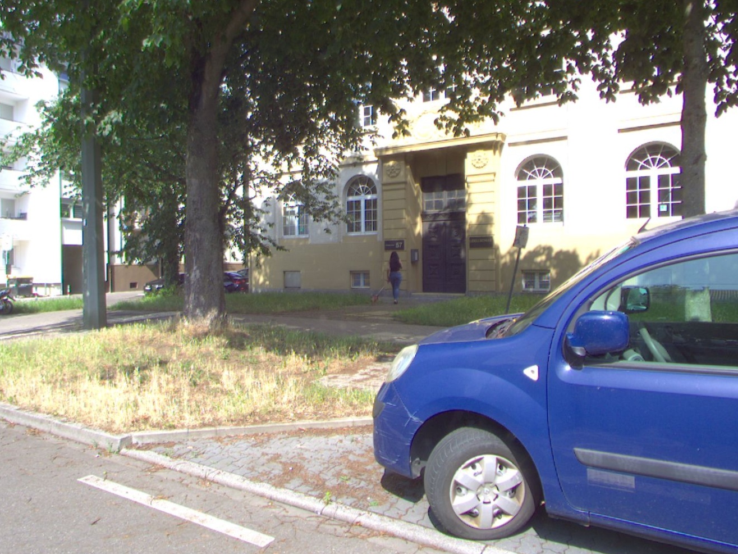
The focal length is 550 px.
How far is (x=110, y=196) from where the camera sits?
17.4 m

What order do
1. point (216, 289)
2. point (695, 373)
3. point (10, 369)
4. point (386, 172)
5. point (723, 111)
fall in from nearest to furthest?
1. point (695, 373)
2. point (10, 369)
3. point (723, 111)
4. point (216, 289)
5. point (386, 172)

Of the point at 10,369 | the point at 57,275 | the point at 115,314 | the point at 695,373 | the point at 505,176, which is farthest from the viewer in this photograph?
the point at 57,275

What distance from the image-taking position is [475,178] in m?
19.5

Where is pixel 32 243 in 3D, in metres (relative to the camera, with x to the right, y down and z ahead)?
(-20.58, -1.99, 31.52)

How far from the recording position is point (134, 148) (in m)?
14.8

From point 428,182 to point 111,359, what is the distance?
51.6 feet

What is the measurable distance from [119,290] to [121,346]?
2996 cm

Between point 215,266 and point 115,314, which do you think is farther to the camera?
point 115,314

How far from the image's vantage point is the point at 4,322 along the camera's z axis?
1379 centimetres

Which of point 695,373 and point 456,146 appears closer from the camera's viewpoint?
point 695,373

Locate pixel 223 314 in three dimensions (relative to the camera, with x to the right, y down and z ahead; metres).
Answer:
(-2.67, 0.65, 9.81)

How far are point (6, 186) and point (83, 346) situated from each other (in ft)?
92.3

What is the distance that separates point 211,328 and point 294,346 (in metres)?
1.67

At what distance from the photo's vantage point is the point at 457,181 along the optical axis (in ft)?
68.4

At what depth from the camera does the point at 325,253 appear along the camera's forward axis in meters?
22.8

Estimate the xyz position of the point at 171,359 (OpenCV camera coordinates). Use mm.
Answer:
(-2728, 1102, 7355)

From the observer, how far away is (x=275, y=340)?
893 cm

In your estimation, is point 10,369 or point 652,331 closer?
point 652,331

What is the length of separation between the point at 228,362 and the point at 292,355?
3.06 ft

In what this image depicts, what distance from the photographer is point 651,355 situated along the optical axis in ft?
9.80

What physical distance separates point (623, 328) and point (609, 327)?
0.06 metres

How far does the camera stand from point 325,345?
28.8 ft
